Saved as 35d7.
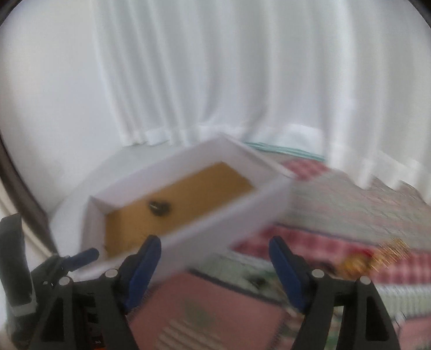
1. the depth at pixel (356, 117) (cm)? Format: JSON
{"answer_cm": 33.2}
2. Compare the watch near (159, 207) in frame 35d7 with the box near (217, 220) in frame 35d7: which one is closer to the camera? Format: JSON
{"answer": "box"}
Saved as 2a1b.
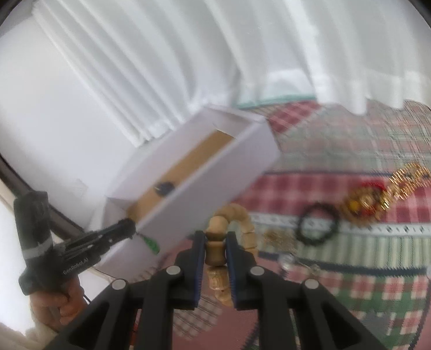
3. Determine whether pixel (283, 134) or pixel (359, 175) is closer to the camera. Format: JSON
{"answer": "pixel (359, 175)"}
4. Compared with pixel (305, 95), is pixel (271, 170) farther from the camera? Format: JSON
{"answer": false}
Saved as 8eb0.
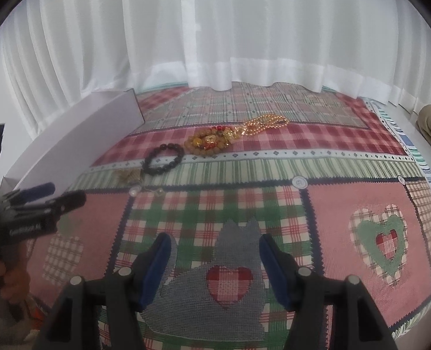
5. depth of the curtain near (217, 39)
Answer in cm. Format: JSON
{"answer_cm": 37.3}
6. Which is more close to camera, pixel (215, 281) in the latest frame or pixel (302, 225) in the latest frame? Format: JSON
{"answer": "pixel (215, 281) in the latest frame"}
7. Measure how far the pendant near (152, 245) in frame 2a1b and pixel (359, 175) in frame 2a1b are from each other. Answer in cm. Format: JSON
{"answer_cm": 40.7}
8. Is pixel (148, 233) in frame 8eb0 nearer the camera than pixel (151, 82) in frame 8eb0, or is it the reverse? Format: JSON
{"answer": "pixel (148, 233) in frame 8eb0"}
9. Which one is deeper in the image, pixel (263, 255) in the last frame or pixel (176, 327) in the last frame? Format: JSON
{"answer": "pixel (176, 327) in the last frame"}
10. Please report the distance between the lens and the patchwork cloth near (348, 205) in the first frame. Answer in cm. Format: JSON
{"answer_cm": 33.3}
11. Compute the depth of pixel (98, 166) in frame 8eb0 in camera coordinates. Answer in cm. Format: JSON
{"answer_cm": 31.7}
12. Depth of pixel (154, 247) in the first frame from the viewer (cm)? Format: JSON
{"answer_cm": 10.0}
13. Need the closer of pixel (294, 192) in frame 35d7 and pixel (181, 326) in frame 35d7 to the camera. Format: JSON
{"answer": "pixel (181, 326) in frame 35d7"}
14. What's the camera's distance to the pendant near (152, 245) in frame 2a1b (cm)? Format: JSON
{"answer_cm": 32.2}
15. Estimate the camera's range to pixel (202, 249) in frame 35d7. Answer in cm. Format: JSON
{"answer_cm": 29.3}
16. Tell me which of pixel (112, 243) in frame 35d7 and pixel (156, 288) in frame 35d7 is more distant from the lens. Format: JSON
{"answer": "pixel (112, 243) in frame 35d7"}
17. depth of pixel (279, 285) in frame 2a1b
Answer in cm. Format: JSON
{"answer_cm": 6.2}
